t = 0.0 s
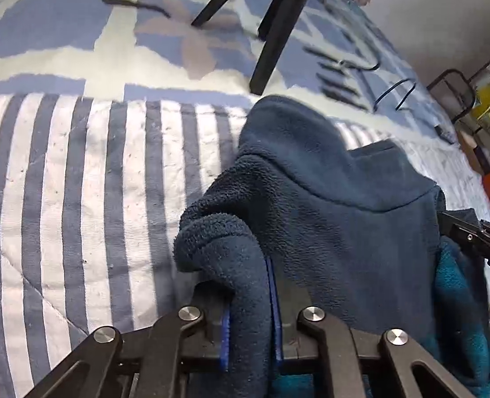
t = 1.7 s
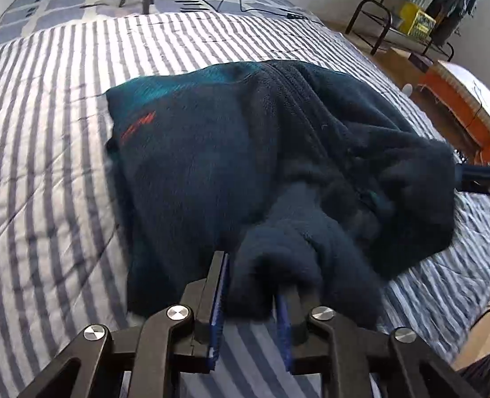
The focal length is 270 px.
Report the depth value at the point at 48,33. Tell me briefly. 0.359 m or so.
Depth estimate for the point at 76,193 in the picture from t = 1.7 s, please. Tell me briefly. It's roughly 0.216 m from the lens.
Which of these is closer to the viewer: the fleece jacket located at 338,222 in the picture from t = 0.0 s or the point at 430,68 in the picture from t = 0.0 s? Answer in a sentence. The fleece jacket located at 338,222 in the picture from t = 0.0 s is nearer the lens.
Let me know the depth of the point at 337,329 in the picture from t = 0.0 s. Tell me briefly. I'd say 0.070 m.
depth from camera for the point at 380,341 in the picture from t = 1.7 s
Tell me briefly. About 0.067 m.
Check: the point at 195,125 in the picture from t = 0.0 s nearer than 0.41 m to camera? yes
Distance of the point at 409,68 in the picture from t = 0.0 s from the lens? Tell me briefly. Approximately 0.620 m.
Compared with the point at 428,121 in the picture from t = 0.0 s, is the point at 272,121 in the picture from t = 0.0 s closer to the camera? yes
